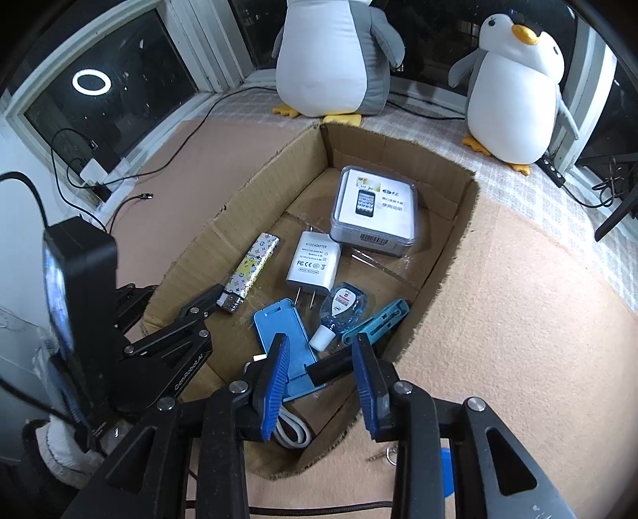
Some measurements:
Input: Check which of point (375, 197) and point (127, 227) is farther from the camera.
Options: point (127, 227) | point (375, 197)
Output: point (127, 227)
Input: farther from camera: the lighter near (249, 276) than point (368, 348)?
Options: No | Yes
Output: Yes
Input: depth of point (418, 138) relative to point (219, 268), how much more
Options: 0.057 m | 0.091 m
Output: 0.057 m
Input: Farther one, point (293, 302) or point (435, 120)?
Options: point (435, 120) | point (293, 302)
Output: point (435, 120)
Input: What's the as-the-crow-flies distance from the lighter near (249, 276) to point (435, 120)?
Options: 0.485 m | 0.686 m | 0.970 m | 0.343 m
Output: 0.343 m
